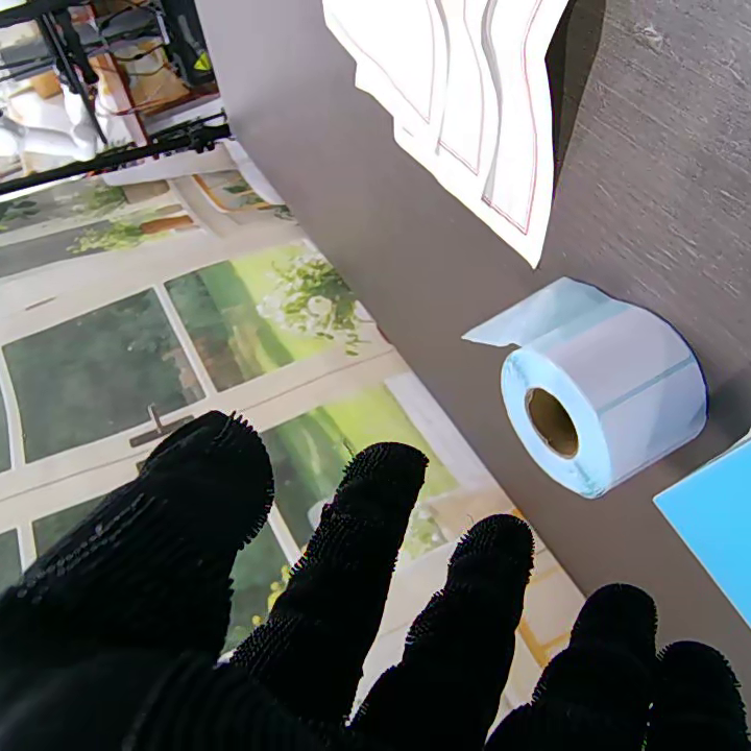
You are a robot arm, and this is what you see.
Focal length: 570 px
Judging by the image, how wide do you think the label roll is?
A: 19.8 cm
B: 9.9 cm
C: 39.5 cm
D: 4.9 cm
B
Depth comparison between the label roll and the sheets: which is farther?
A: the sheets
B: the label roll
A
